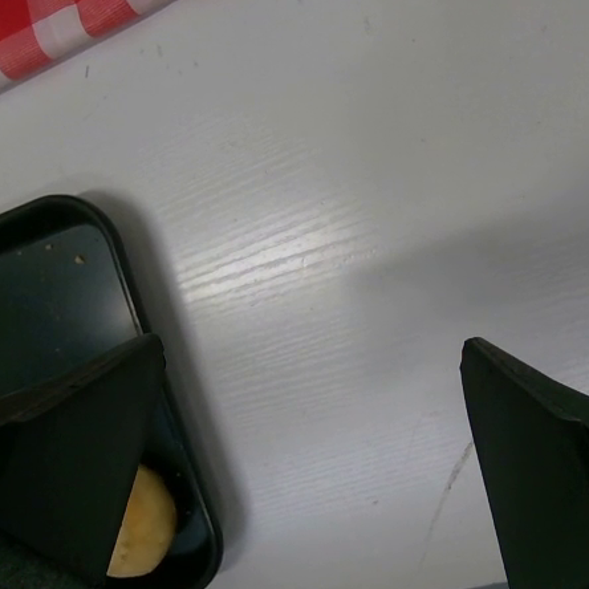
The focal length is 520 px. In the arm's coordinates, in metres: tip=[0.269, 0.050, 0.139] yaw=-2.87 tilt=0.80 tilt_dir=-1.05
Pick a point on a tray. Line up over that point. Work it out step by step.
Tray: at (28, 292)
Where the gripper would land: (381, 294)
Error right in the image ≈ -0.214 m
Error up in the image ≈ -0.005 m
Image right, in the arm's axes = (cos(yaw), sin(yaw)) = (cos(-2.87), sin(-2.87)) = (-0.963, -0.268)
Image up, in the arm's axes = (-sin(yaw), cos(yaw)) = (0.268, -0.963)
Move = error right × image right + error up × image up = -0.214 × (-0.963, -0.268) + (-0.005) × (0.268, -0.963) = (0.205, 0.062) m
New position = tip + move = (0.269, 0.050) + (0.205, 0.062) = (0.474, 0.112) m
Distance to move = √(0.205² + 0.062²) = 0.214 m
Lined up already (within 0.02 m)? 0.214 ≥ 0.02, so no
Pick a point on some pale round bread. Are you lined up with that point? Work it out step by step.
Pale round bread: at (149, 524)
Where the gripper would land: (381, 294)
Error right in the image ≈ -0.124 m
Error up in the image ≈ -0.128 m
Image right, in the arm's axes = (cos(yaw), sin(yaw)) = (cos(-2.87), sin(-2.87)) = (-0.963, -0.268)
Image up, in the arm's axes = (-sin(yaw), cos(yaw)) = (0.268, -0.963)
Move = error right × image right + error up × image up = -0.124 × (-0.963, -0.268) + (-0.128) × (0.268, -0.963) = (0.085, 0.156) m
New position = tip + move = (0.269, 0.050) + (0.085, 0.156) = (0.354, 0.206) m
Distance to move = √(0.085² + 0.156²) = 0.178 m
Lined up (within 0.02 m)? 0.178 ≥ 0.02, so no
